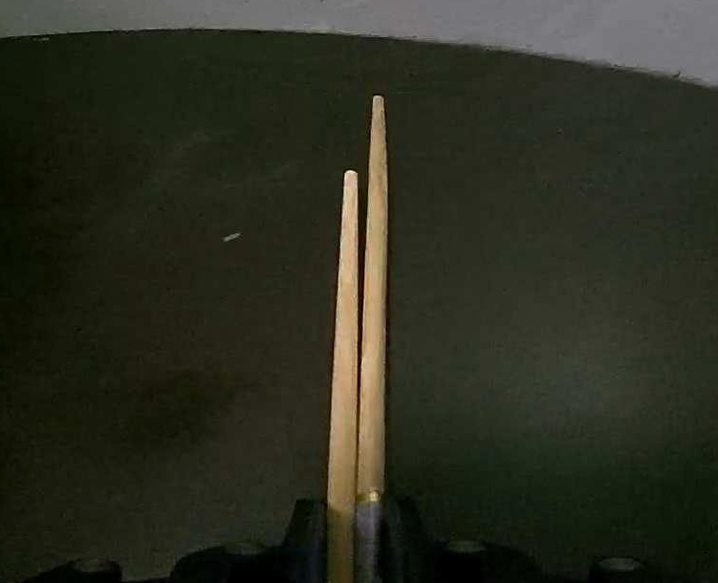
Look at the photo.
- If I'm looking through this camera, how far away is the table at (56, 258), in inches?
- roughly 10.0 in
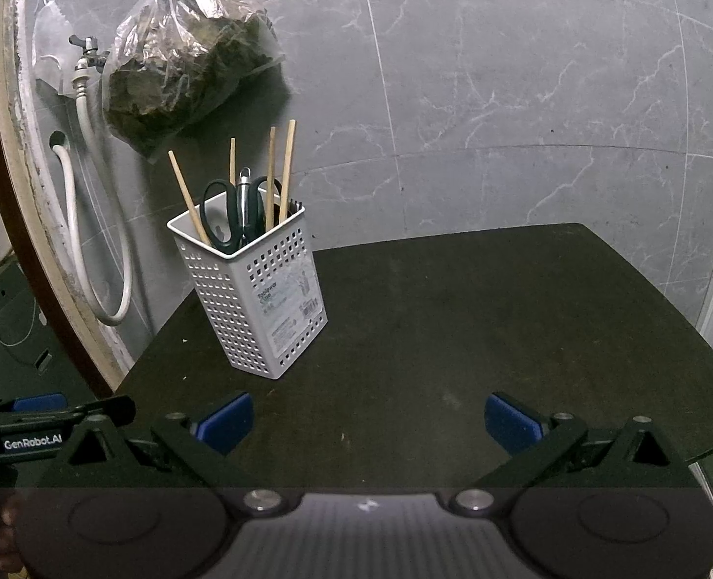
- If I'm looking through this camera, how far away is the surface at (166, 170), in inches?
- roughly 22.1 in
